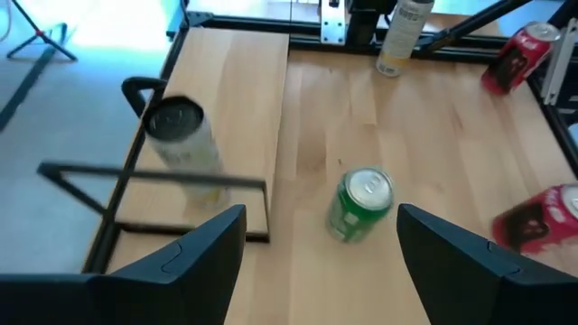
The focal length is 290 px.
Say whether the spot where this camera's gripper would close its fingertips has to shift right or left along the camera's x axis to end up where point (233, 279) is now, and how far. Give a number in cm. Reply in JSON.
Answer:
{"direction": "left", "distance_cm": 2.8}

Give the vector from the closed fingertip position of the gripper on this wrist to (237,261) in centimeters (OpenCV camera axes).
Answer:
(-2.8, 1.2, -1.6)

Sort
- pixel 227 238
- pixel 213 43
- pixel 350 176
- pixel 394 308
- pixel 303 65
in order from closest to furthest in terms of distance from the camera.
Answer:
pixel 227 238, pixel 350 176, pixel 394 308, pixel 213 43, pixel 303 65

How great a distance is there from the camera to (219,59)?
528 millimetres

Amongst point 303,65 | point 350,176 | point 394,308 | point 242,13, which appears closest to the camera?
point 350,176

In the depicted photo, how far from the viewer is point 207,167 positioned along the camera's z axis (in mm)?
285

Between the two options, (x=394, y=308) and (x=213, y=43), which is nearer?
(x=394, y=308)

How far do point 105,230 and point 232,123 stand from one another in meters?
0.23

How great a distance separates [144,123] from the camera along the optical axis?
0.25 meters

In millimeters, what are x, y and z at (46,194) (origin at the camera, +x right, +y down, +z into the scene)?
(-1102, 130, 1299)

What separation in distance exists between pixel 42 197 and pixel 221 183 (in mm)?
1480

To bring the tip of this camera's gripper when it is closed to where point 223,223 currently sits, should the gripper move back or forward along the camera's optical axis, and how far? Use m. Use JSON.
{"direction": "back", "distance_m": 0.023}

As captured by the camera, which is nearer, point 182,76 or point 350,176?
point 350,176

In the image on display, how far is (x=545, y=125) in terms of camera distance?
1.794ft

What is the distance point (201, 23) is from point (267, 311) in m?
0.57

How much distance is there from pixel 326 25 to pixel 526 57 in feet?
1.24

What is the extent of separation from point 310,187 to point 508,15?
2.245ft

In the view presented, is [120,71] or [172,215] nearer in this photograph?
[172,215]

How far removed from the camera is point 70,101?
5.295 feet

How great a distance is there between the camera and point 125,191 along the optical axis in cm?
38.8

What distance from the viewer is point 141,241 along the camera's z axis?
15.74 inches

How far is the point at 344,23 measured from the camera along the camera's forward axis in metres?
0.64

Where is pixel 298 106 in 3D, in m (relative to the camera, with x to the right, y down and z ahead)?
(0.013, -0.110, 0.539)

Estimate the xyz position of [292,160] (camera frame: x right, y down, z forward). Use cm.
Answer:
(0.1, -0.9, 47.9)

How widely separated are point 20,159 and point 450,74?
182.8cm

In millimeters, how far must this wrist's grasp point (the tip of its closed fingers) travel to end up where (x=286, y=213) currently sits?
326

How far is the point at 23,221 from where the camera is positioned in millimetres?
1224
